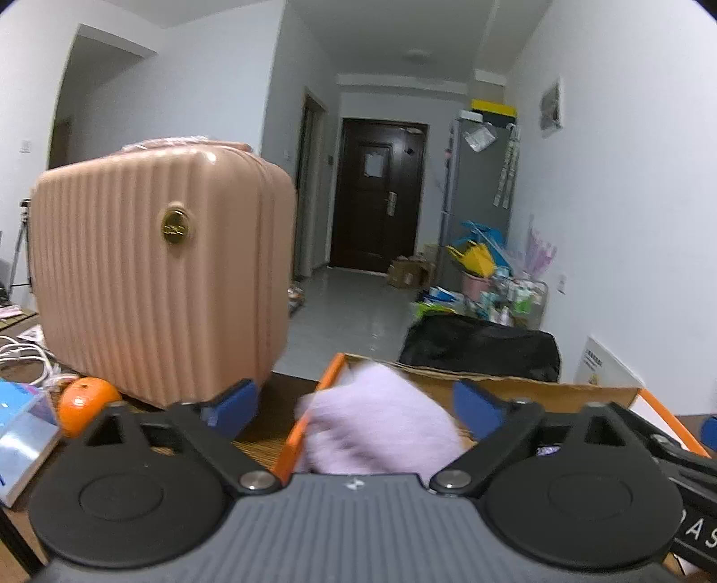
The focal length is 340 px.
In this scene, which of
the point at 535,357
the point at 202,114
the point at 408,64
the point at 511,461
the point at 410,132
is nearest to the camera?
the point at 511,461

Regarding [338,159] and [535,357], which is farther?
[338,159]

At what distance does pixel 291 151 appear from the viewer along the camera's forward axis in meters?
2.875

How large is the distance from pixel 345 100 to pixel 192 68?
7.846ft

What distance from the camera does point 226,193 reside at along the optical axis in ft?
0.664

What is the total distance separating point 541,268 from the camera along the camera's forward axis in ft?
5.695

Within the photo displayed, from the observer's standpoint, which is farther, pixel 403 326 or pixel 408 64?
pixel 408 64

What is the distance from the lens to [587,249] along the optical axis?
3.937ft

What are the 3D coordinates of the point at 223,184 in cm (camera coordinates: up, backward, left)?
(7.6, -19.9, 8.7)

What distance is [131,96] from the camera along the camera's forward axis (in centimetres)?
225.8

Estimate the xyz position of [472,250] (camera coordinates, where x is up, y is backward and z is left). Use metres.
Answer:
(0.350, -2.269, -0.823)

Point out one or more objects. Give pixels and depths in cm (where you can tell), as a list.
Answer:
- pink ribbed suitcase [157, 278]: 21.7 cm
- blue book [23, 434]
- cardboard box [538, 392]: 27.1 cm

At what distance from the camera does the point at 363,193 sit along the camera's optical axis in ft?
14.354

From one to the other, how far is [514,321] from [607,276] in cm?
70.8

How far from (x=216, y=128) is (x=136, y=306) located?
2.605 m

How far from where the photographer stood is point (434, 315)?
1.011 m

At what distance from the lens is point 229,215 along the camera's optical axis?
8.21 inches

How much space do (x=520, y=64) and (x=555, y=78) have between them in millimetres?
954
